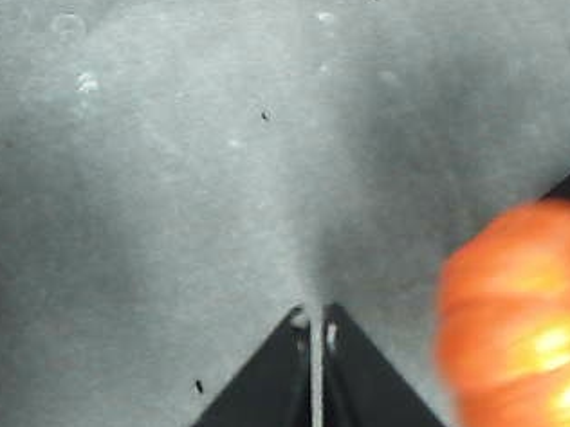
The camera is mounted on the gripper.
Please determine how far apart the spot at pixel (422, 220) and the spot at pixel (0, 244) are.
(1) 18.2 cm
(2) 30.1 cm
1
Quick one: the spot at pixel (0, 244) or the spot at pixel (422, 220), which is farther out from the camera?
(1) the spot at pixel (0, 244)
(2) the spot at pixel (422, 220)
2
What distance separates the spot at pixel (35, 420) from the camera?
(1) 58.3 cm
(2) 30.2 cm
2
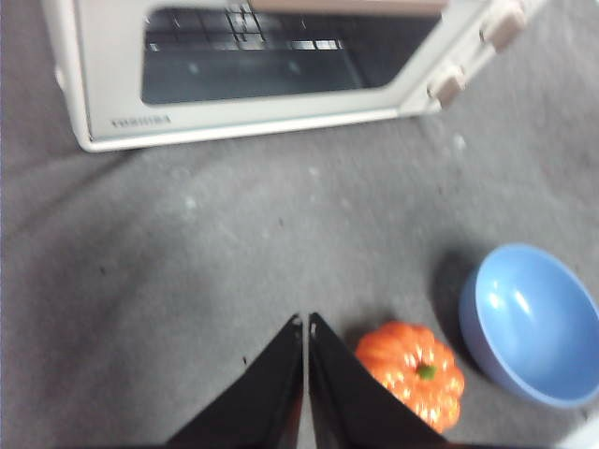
Please determine how far apart the spot at pixel (509, 114) and the spot at pixel (130, 156) are.
(1) 93.2 cm
(2) 48.4 cm
2
Quick one: the spot at pixel (233, 308) or the spot at pixel (525, 112), which is farther out from the camera?
(1) the spot at pixel (525, 112)
(2) the spot at pixel (233, 308)
1
What distance separates the spot at pixel (585, 434) from the camera?
(1) 59.2 cm
(2) 38.9 cm
(3) 89.9 cm
(4) 136.5 cm
2
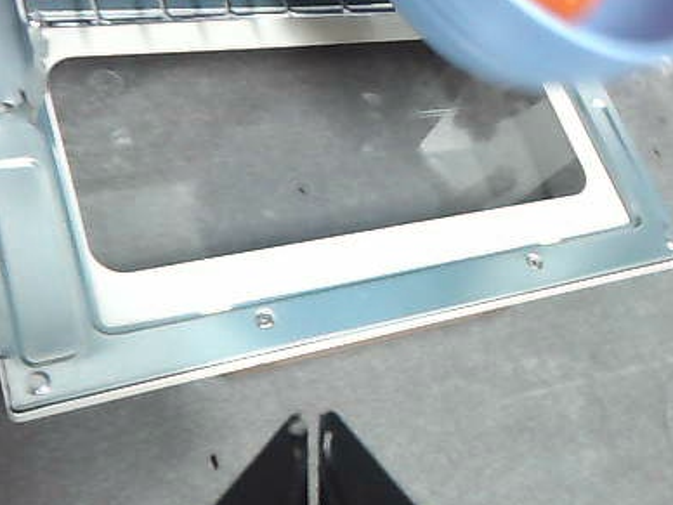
Please determine how far apart the spot at pixel (399, 276) and the spot at pixel (627, 476) are.
(1) 6.4 cm
(2) 13.7 cm
(3) 3.0 cm
2
Quick one: the spot at pixel (285, 72) or the spot at pixel (39, 238), which is farther out from the camera?
(1) the spot at pixel (285, 72)
(2) the spot at pixel (39, 238)
1
What distance separates the spot at pixel (299, 400) from the camera?
(1) 19.4 cm
(2) 30.2 cm
(3) 46.9 cm
(4) 72.7 cm
2
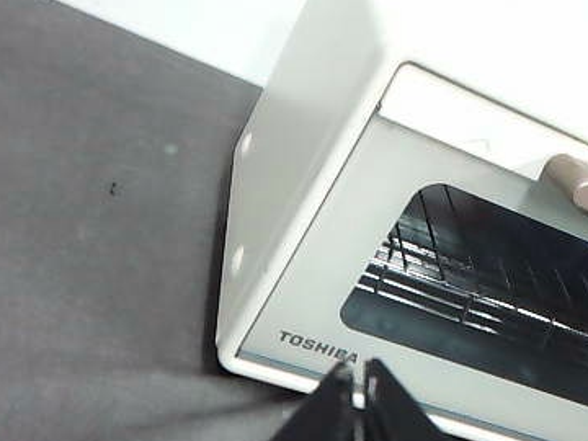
Please determine how far apart the spot at pixel (187, 71) and the spot at pixel (126, 335) are.
(1) 19.9 cm
(2) 35.8 cm
2
Quick one: the spot at pixel (33, 154) or the spot at pixel (118, 61), which is farther out from the camera?
(1) the spot at pixel (33, 154)
(2) the spot at pixel (118, 61)
2
What distance separates the spot at pixel (383, 227) from the camera?
(1) 11.1 cm
(2) 31.4 cm
(3) 18.7 cm
(4) 52.7 cm
2
